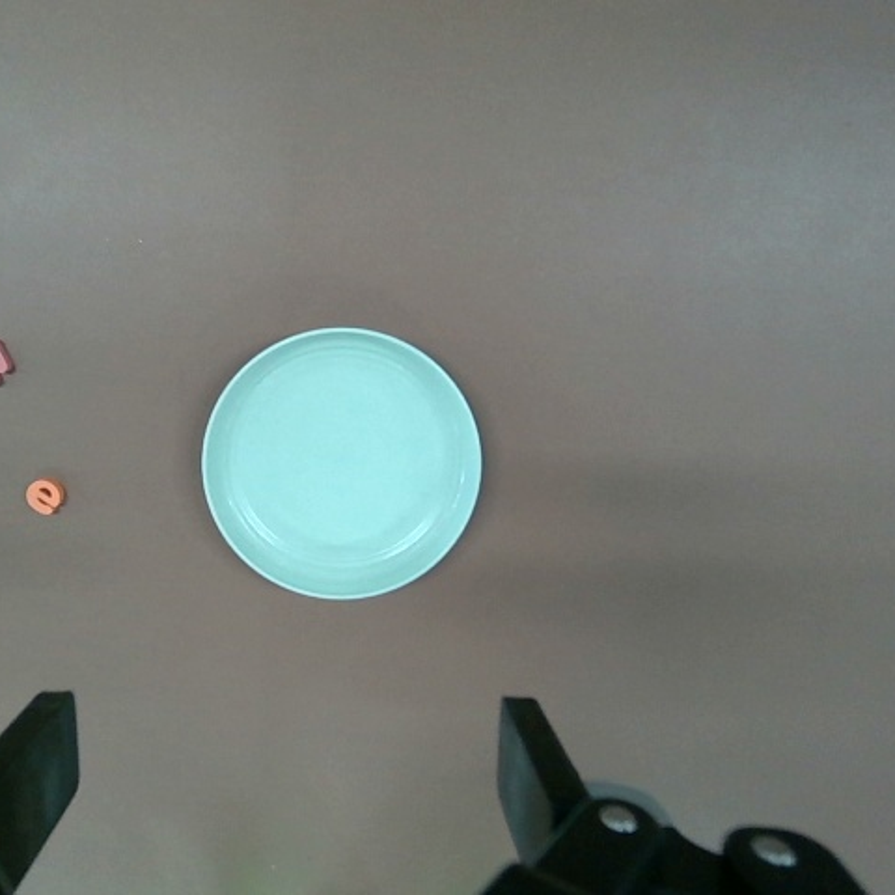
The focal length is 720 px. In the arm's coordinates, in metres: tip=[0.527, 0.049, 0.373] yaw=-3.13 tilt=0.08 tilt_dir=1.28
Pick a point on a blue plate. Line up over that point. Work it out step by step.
Blue plate: pixel (344, 452)
Going straight down, the gripper lands at: (333, 436)
Gap right in the picture ~ 0.008 m
Gap up in the picture ~ -0.012 m
Picture right, in the arm's axes = (cos(yaw), sin(yaw)) = (cos(-3.13), sin(-3.13)) = (-1.000, -0.012)
Picture up, in the arm's axes = (-sin(yaw), cos(yaw)) = (0.012, -1.000)
Move = gap right * picture right + gap up * picture up = 0.008 * (-1.000, -0.012) + (-0.012) * (0.012, -1.000) = (-0.008, 0.012) m
Target = tip + move = (0.527, 0.049) + (-0.008, 0.012) = (0.519, 0.061) m
Length of the move = sqrt((-0.008)**2 + 0.012**2) = 0.014 m
Lined up before moving (within 0.02 m)? 0.014 < 0.02, so yes
